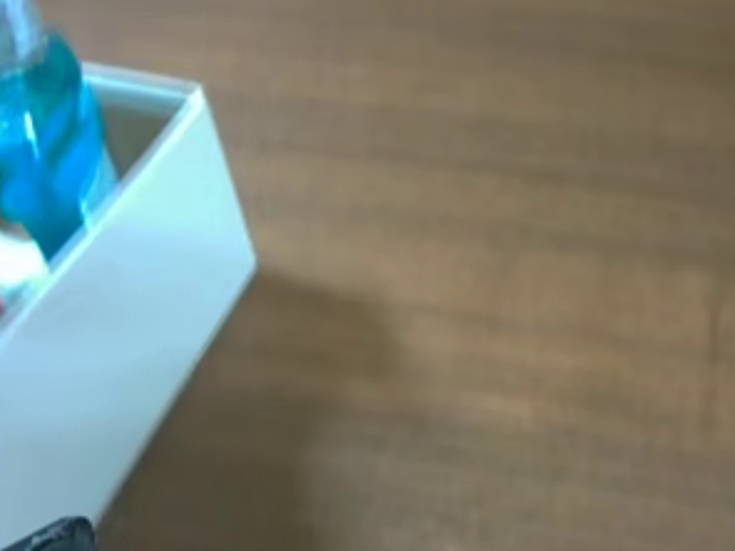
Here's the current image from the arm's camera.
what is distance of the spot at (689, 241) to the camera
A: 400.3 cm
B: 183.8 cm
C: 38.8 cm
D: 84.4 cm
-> C
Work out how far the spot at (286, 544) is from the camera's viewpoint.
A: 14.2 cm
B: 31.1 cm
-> B
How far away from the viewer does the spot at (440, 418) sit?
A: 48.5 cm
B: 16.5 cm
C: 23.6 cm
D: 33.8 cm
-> D
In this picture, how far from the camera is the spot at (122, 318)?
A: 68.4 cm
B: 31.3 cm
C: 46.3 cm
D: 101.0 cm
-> B
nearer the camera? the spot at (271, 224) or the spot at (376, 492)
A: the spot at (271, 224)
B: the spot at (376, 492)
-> B
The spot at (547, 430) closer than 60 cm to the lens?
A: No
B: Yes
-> B
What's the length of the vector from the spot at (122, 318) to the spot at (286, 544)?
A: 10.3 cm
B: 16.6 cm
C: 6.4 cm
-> A
